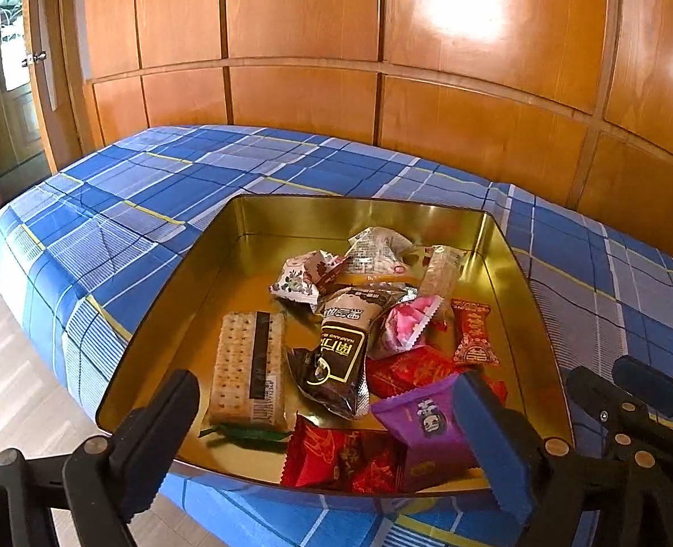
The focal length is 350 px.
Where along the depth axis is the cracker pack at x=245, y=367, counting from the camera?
221 mm.
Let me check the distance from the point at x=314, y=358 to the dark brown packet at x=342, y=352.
19 mm.
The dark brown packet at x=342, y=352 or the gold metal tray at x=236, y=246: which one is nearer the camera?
The dark brown packet.
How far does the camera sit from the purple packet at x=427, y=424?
176 mm.
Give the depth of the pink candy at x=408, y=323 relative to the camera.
237 mm.
